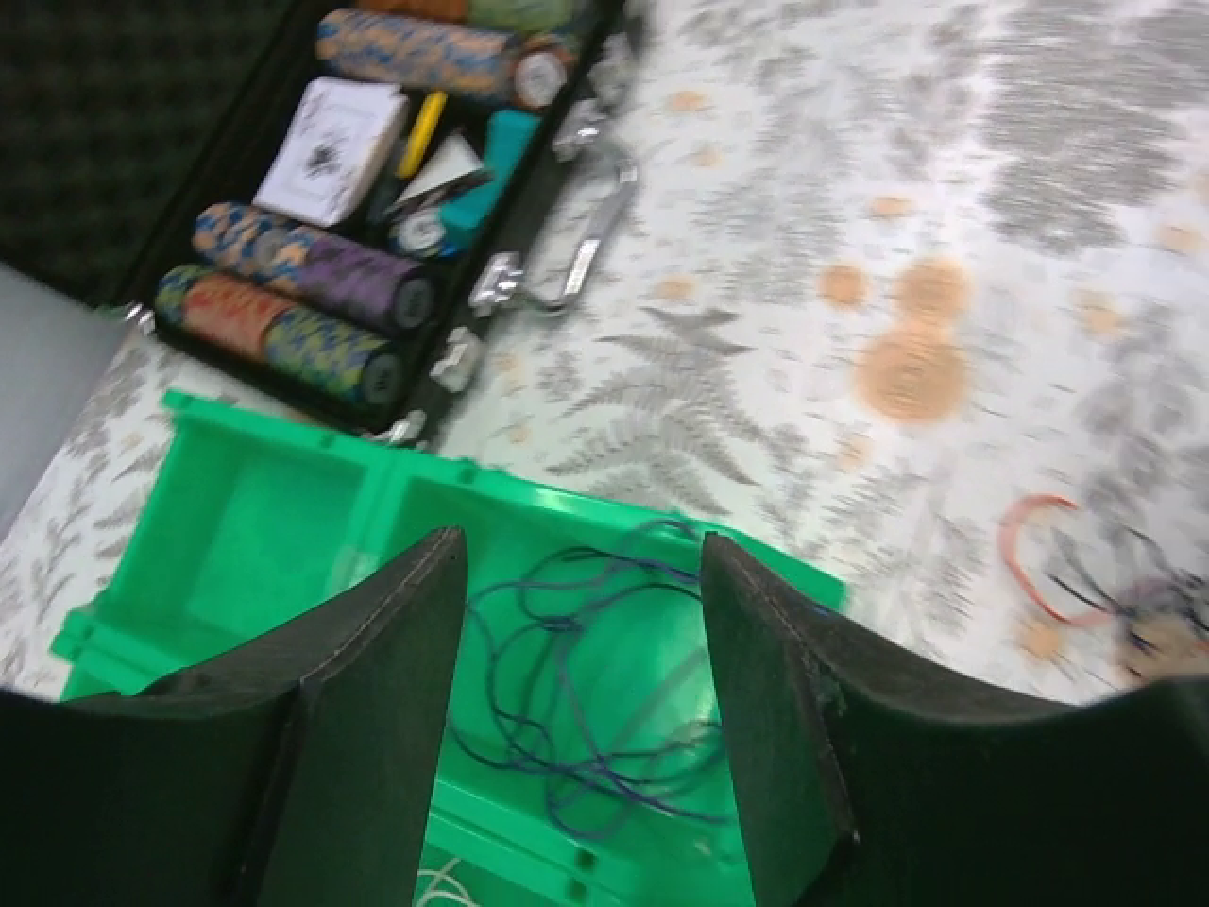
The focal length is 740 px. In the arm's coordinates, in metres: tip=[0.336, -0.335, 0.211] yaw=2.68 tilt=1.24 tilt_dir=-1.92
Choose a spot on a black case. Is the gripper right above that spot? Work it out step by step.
Black case: at (148, 108)
Where the gripper would land: (715, 645)
Gap right in the picture ≈ -0.302 m
Gap up in the picture ≈ 0.302 m
Picture right, in the arm's axes = (cos(yaw), sin(yaw)) = (cos(2.68), sin(2.68)) = (-0.895, 0.445)
Picture up, in the arm's axes = (-sin(yaw), cos(yaw)) = (-0.445, -0.895)
Move = gap right × picture right + gap up × picture up = -0.302 × (-0.895, 0.445) + 0.302 × (-0.445, -0.895) = (0.136, -0.405) m
Goal = tip + move = (0.336, -0.335) + (0.136, -0.405) = (0.472, -0.740) m
Length of the move = √(0.136² + (-0.405)²) = 0.427 m
Lined up (within 0.02 m)? 0.427 ≥ 0.02, so no
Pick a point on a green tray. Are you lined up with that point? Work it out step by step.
Green tray: at (271, 514)
Where the gripper would land: (715, 645)
Gap right in the picture ≈ -0.240 m
Gap up in the picture ≈ 0.075 m
Picture right, in the arm's axes = (cos(yaw), sin(yaw)) = (cos(2.68), sin(2.68)) = (-0.895, 0.445)
Picture up, in the arm's axes = (-sin(yaw), cos(yaw)) = (-0.445, -0.895)
Move = gap right × picture right + gap up × picture up = -0.240 × (-0.895, 0.445) + 0.075 × (-0.445, -0.895) = (0.181, -0.174) m
Goal = tip + move = (0.336, -0.335) + (0.181, -0.174) = (0.517, -0.509) m
Length of the move = √(0.181² + (-0.174)²) = 0.251 m
Lined up (within 0.02 m)? 0.251 ≥ 0.02, so no
